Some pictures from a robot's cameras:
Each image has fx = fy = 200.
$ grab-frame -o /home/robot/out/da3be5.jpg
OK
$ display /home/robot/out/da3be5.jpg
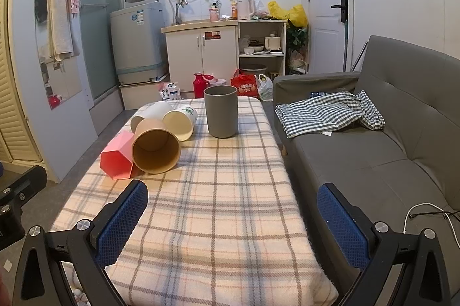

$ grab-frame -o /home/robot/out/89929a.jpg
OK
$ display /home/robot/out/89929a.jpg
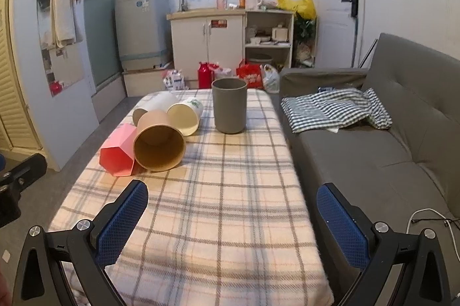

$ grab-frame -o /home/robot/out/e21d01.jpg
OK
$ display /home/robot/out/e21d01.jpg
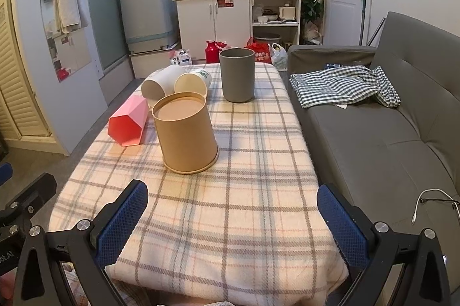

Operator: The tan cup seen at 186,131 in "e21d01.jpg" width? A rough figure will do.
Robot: 7 cm
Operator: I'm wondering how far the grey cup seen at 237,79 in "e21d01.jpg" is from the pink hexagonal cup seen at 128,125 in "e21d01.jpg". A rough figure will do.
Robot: 22 cm
